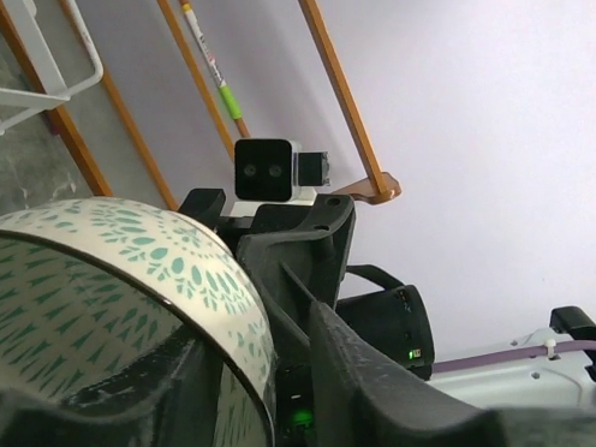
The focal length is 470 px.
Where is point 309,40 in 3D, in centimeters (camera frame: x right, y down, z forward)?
(1.5, -24.8, 65.4)

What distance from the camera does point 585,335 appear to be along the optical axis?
0.376 m

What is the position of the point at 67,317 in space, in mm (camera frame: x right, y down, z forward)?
(-90, 37, 176)

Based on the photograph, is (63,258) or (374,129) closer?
(63,258)

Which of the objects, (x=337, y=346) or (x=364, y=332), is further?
(x=364, y=332)

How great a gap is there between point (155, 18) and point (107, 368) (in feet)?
1.815

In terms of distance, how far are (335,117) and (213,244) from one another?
55.9 cm

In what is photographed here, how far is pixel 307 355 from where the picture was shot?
0.208 metres

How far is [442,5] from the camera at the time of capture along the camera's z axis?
643mm

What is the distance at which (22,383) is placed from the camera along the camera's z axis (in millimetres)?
166

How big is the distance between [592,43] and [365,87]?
29.7cm

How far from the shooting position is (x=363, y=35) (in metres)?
0.652

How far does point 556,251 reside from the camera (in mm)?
704

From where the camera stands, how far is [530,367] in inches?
13.64

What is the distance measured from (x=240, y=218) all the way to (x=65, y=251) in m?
0.198

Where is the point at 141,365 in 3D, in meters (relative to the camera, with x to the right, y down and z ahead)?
(-0.032, 0.029, 0.094)

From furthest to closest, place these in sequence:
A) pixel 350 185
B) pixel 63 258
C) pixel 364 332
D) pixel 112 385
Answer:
1. pixel 350 185
2. pixel 364 332
3. pixel 63 258
4. pixel 112 385

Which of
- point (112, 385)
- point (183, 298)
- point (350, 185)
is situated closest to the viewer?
point (112, 385)

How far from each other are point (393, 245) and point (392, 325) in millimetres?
400

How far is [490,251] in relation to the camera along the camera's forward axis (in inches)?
27.77

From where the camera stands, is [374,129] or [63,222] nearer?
[63,222]

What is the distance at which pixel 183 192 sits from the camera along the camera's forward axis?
663 mm
